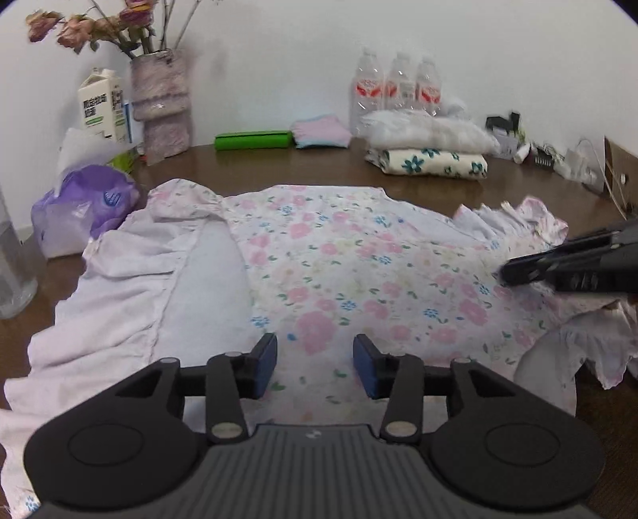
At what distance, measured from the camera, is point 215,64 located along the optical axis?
0.537 m

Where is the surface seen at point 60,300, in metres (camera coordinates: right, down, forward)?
(-0.221, 0.026, 0.186)

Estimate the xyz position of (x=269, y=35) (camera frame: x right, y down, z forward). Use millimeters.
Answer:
(-105, -526, 510)

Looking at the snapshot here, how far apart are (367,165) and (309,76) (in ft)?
1.024

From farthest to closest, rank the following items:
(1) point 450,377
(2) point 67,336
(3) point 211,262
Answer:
(3) point 211,262 → (2) point 67,336 → (1) point 450,377

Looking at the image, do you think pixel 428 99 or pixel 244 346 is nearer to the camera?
pixel 244 346

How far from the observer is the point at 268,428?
6.2 cm

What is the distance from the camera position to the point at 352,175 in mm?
421

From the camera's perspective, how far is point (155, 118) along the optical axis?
0.487m

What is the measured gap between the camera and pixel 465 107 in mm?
582

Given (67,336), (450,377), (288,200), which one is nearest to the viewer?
(450,377)

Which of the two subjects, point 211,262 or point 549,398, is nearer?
point 549,398

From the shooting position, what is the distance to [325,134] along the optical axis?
22.44 inches

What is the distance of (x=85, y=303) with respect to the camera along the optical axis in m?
0.181

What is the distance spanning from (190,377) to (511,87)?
950mm

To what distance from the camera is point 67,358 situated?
14.2 centimetres

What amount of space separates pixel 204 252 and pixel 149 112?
1.496ft

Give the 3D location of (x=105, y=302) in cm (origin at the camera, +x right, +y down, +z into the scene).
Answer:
(-16.1, 2.4, 18.6)

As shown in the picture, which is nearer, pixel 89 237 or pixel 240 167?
pixel 89 237

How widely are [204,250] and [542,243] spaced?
354 millimetres

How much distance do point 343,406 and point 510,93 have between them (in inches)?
35.70

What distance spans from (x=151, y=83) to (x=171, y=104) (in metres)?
0.067

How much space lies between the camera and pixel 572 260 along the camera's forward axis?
0.135m
